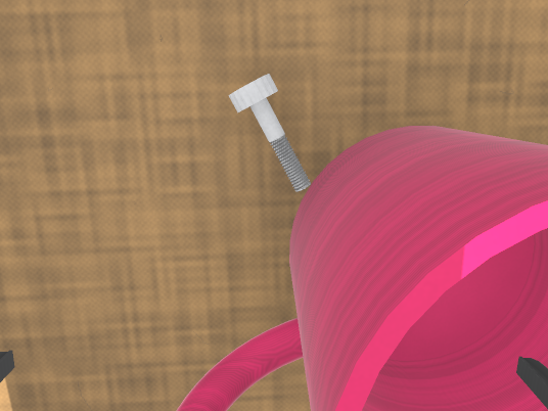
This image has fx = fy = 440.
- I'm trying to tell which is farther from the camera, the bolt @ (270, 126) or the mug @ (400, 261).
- Given the bolt @ (270, 126) and the mug @ (400, 261), the farther one from the lens is the bolt.
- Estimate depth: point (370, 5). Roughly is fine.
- The depth at point (370, 5) is 11 centimeters.
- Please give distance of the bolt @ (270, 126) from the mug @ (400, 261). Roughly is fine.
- The distance separating the bolt @ (270, 126) and the mug @ (400, 261) is roughly 7 centimeters.
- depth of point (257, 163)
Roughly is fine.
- The camera is separated from point (257, 163) by 12 centimeters.
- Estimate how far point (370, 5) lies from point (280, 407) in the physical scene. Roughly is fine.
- The distance separating point (280, 407) and point (370, 5) is roughly 12 centimeters.
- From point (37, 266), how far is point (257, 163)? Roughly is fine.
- Between point (37, 266) and point (257, 163), the distance is 7 centimeters.
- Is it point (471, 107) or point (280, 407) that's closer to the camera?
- Of point (471, 107) and point (280, 407), the lower depth value goes to point (471, 107).
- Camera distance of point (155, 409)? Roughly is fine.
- From where the picture was taken, point (155, 409) is about 14 centimeters away.
